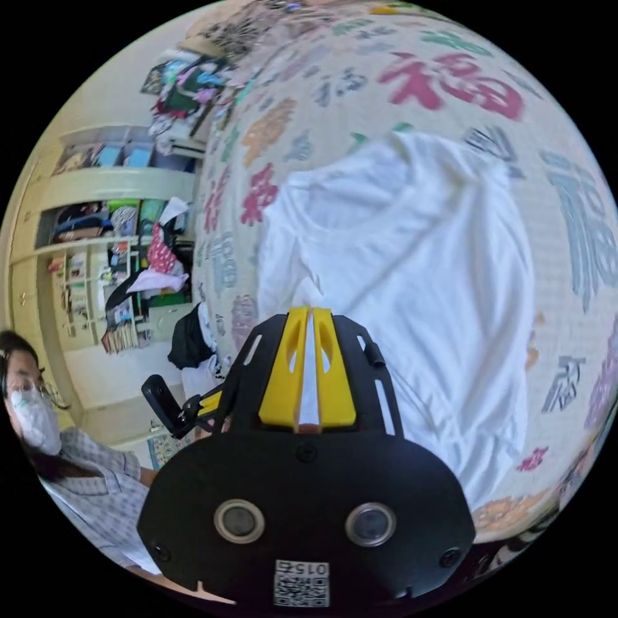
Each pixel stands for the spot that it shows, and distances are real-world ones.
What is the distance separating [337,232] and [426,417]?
0.229m

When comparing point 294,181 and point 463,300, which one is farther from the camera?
point 294,181

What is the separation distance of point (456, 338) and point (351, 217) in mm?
164

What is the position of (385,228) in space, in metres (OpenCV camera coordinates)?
(0.075, -0.085, 0.159)

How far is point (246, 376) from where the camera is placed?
0.073 m

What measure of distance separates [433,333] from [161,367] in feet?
10.024

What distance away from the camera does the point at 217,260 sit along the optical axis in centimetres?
45.0

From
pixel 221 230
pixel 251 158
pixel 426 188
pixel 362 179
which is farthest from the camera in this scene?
pixel 221 230

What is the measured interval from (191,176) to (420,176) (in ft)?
8.611

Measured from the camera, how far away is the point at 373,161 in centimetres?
14.7

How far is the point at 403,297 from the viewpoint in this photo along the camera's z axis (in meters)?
0.159

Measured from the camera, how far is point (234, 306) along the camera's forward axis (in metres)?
0.403

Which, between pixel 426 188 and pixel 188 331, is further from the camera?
pixel 188 331

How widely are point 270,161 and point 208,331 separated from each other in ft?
1.727

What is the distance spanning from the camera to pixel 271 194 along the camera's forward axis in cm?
27.3

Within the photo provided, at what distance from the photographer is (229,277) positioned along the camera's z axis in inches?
15.92

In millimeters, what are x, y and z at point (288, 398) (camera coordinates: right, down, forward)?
(-9, 33, 65)

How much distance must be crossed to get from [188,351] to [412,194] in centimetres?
67.0

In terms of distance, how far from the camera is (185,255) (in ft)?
3.379

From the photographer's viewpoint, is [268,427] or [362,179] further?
[362,179]

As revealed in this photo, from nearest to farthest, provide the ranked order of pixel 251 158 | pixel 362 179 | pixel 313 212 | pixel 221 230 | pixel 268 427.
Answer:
pixel 268 427 → pixel 362 179 → pixel 313 212 → pixel 251 158 → pixel 221 230

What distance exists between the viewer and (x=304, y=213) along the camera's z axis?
229 mm

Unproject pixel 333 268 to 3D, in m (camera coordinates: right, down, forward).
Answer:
(0.027, -0.054, 0.210)
